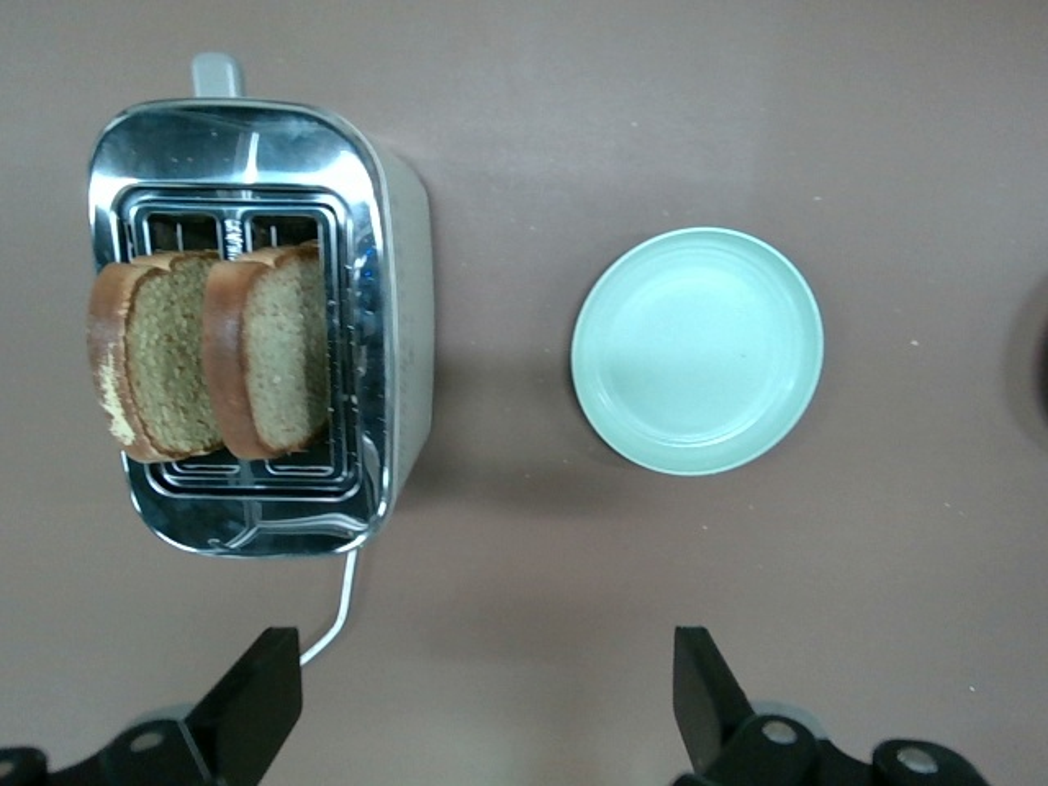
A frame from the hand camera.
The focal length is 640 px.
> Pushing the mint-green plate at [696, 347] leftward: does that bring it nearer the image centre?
yes
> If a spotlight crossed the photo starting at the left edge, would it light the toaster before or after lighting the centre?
before
